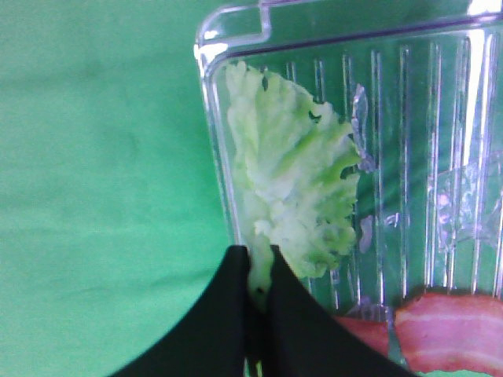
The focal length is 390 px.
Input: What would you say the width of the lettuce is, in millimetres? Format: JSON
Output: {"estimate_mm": 54}
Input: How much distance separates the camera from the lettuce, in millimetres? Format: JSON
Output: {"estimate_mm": 172}
